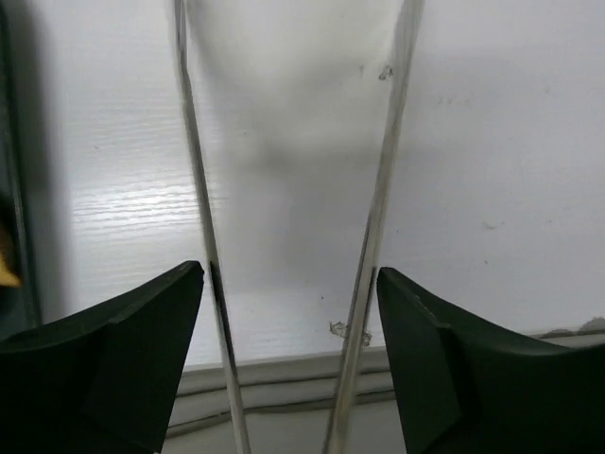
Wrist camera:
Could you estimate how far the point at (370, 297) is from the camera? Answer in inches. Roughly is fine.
10 in
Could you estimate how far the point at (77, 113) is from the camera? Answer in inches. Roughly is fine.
8 in
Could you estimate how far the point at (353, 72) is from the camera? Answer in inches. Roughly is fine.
9 in
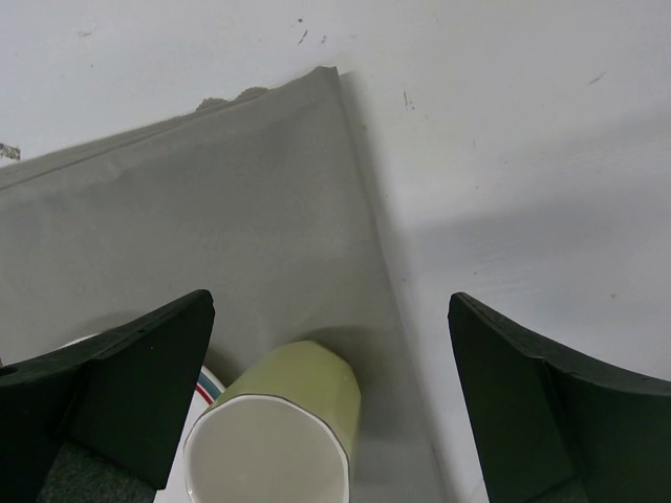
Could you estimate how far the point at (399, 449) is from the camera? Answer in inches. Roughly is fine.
12 in
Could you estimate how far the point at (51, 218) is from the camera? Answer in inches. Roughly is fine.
12 in
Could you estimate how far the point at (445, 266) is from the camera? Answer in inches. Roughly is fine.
11 in
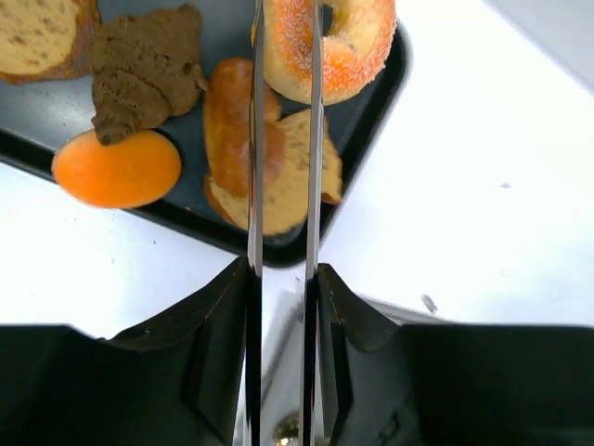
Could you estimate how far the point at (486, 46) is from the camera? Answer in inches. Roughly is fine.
14 in
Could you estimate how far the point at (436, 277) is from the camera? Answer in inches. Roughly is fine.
17 in
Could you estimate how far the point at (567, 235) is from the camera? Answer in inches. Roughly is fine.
19 in
